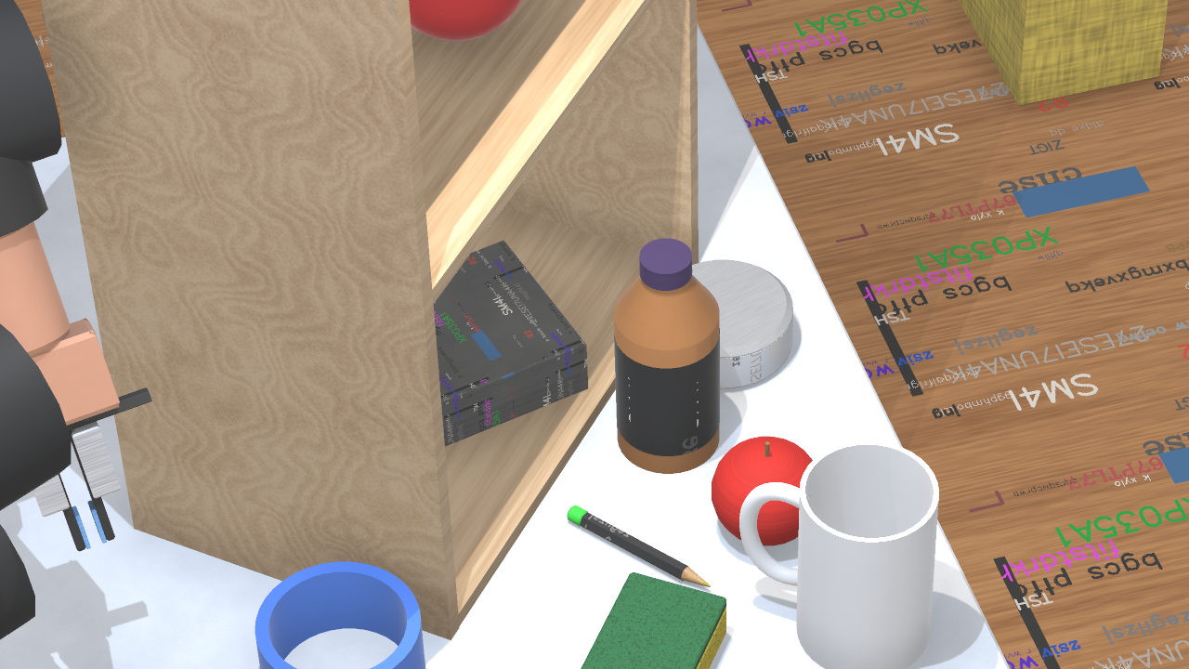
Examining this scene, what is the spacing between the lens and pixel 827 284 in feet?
10.159

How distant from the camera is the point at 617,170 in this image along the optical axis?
2119 mm

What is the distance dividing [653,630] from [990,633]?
0.193 metres

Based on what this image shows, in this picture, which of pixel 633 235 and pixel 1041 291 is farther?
pixel 1041 291

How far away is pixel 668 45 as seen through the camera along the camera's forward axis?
2029mm

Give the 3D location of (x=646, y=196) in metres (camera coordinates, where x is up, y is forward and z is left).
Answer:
(0.085, 2.122, -0.032)

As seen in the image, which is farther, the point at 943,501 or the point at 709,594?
the point at 943,501

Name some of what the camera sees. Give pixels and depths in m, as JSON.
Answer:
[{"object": "mug", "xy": [854, 576], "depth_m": 1.856}, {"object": "box", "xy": [502, 346], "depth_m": 2.040}]

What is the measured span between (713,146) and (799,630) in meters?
0.425

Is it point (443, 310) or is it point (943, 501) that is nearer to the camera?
point (443, 310)

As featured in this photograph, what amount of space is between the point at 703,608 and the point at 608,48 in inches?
12.39

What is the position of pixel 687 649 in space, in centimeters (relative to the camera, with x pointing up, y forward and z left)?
(-17.3, 189.3, -5.1)

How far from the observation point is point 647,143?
2091mm

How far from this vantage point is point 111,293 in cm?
186.9

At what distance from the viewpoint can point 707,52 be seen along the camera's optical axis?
2307mm

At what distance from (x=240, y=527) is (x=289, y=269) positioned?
0.748 ft

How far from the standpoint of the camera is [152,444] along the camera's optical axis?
194.5cm

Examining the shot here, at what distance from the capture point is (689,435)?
6.595 ft
